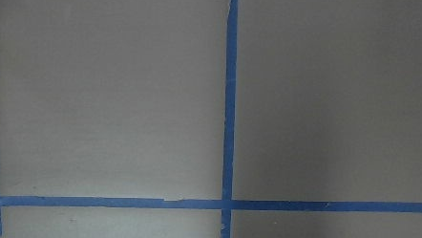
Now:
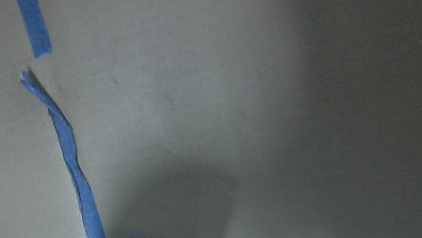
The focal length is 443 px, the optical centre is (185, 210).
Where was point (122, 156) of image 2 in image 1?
out of view
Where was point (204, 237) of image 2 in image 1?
out of view
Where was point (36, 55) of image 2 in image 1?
out of view
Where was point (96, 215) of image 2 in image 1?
out of view
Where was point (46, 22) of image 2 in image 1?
[1, 223]
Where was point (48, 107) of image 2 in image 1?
out of view
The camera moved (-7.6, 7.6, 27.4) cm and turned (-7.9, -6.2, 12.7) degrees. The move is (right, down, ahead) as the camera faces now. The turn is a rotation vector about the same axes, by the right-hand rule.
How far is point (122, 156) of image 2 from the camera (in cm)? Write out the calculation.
Match in image 1: out of view, so can't triangulate
Estimated depth ≈ 22.8 cm
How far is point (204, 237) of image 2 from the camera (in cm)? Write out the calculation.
Match in image 1: out of view, so can't triangulate
Estimated depth ≈ 23.7 cm
